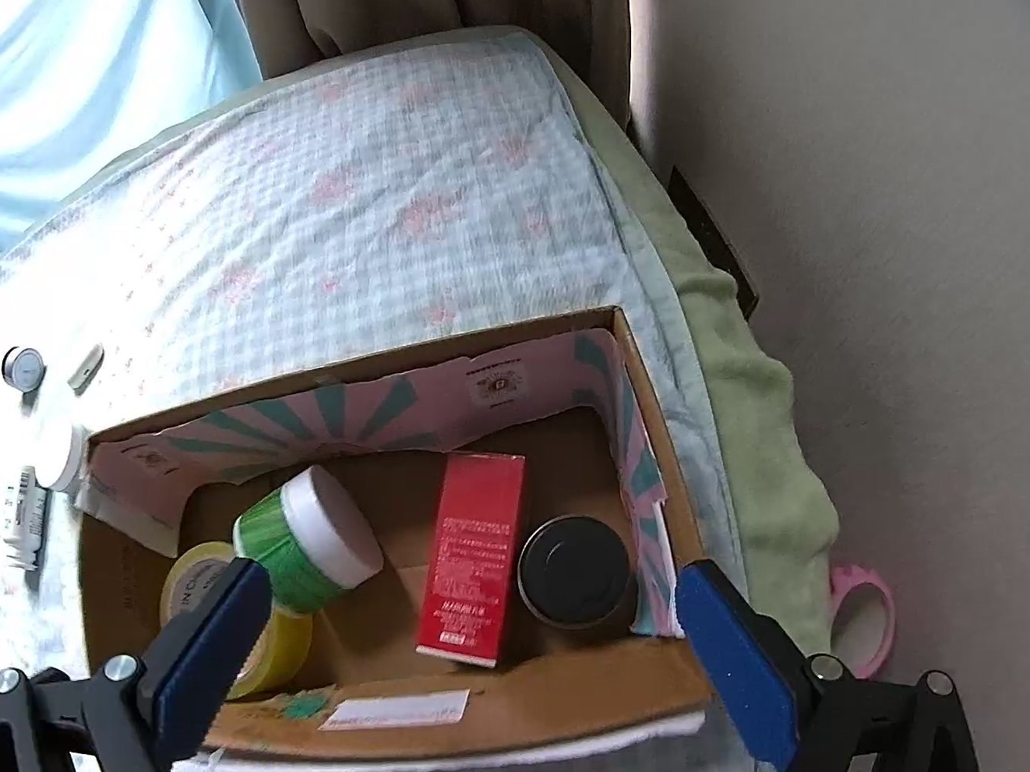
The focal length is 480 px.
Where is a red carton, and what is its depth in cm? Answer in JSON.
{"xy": [474, 558], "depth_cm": 22.3}
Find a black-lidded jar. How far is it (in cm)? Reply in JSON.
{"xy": [576, 570], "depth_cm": 20.9}
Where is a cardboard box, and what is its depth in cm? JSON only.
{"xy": [486, 742], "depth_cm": 14.6}
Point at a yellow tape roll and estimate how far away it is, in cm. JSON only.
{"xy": [190, 578], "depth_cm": 25.2}
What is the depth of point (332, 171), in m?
0.397
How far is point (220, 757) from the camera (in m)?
0.159
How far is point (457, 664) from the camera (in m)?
0.243
